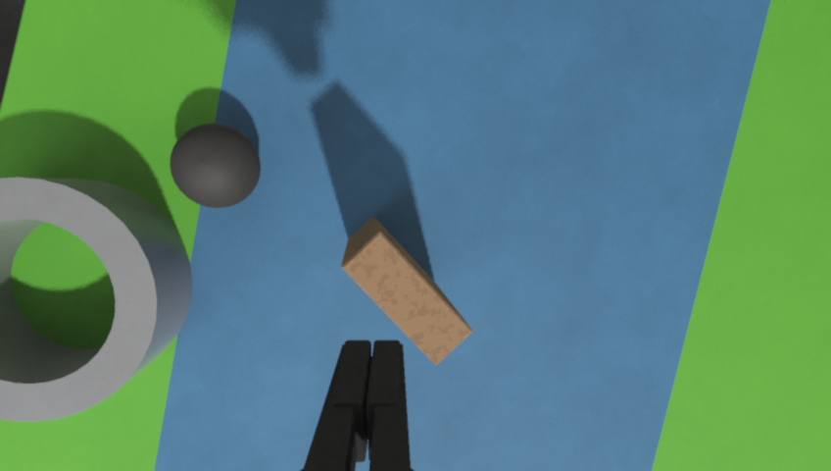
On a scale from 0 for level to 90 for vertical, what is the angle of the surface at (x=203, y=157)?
8°.
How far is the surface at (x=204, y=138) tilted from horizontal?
35°.
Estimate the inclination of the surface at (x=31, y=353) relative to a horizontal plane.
90°.
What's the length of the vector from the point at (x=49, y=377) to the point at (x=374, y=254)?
176 mm.
